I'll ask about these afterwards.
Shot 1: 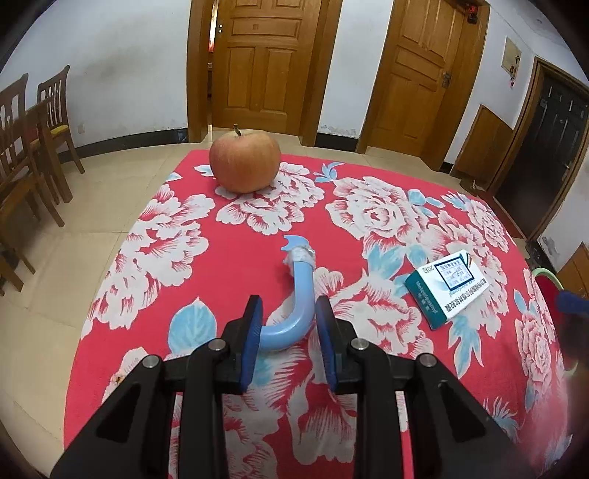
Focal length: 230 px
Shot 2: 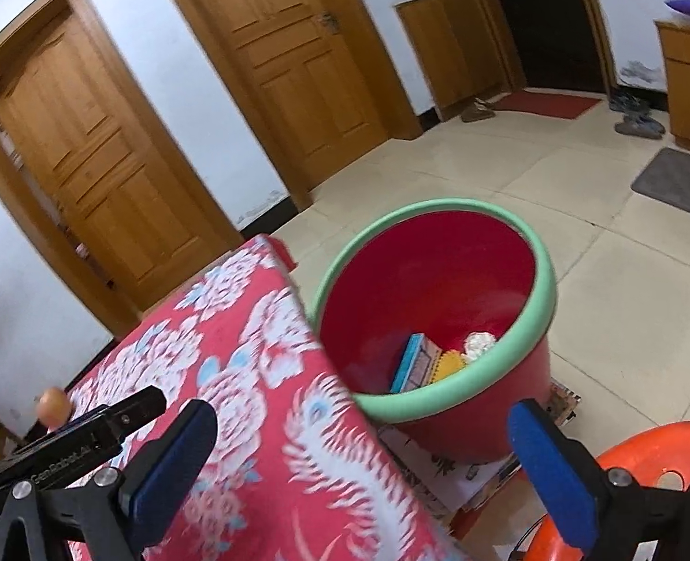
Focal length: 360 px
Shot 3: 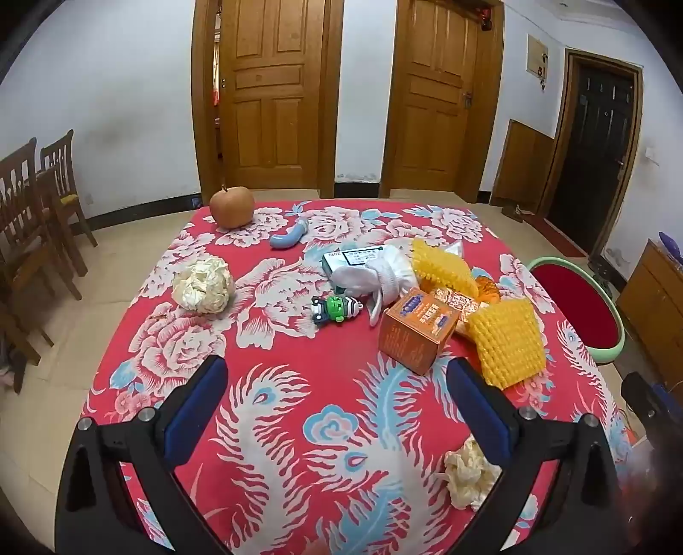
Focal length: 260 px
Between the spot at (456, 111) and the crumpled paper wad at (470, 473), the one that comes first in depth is the crumpled paper wad at (470, 473).
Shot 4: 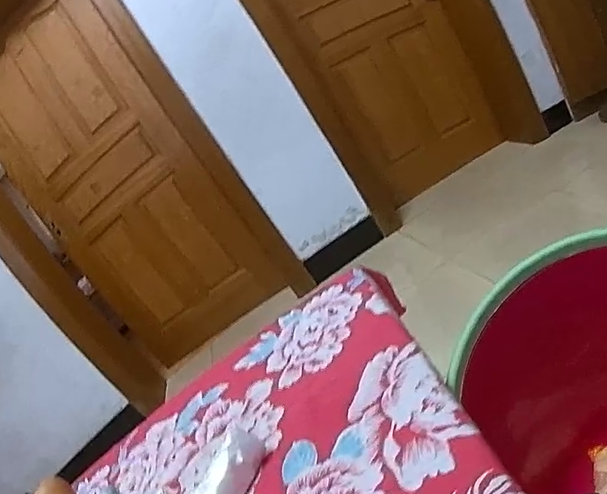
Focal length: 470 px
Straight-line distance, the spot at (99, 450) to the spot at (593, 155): 256.8 cm.
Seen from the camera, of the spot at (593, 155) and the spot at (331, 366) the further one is the spot at (593, 155).
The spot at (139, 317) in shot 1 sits 12.1 cm from the camera.
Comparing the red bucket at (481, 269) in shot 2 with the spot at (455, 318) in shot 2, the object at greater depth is the spot at (455, 318) in shot 2.
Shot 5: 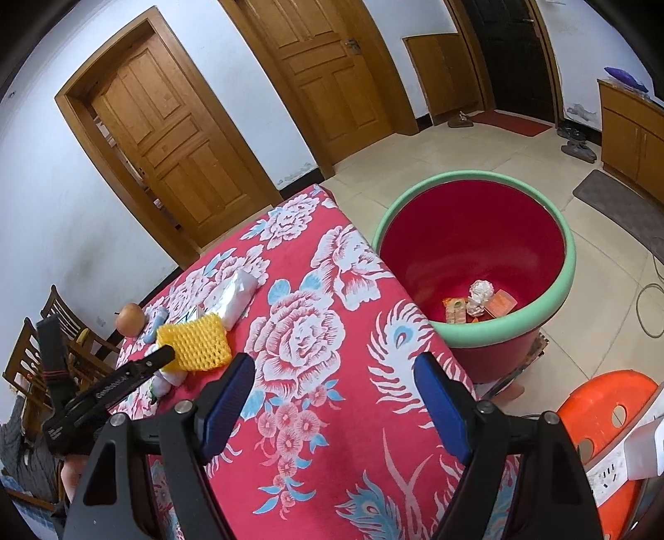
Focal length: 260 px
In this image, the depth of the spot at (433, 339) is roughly 17.3 cm.
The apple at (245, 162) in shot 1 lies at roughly 18.8 cm from the camera.
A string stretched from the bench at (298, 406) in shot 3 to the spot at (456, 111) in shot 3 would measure 249.0 cm.
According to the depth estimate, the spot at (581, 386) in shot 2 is 62.7 cm from the camera.
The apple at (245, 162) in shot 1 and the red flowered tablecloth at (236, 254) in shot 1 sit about 8.2 cm from each other.
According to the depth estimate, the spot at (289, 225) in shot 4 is 196.4 cm from the camera.
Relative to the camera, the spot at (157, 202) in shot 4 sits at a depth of 206.8 cm.
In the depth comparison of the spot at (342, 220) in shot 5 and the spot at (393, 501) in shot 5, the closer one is the spot at (393, 501) in shot 5.
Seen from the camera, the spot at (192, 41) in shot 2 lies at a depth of 139.5 cm.
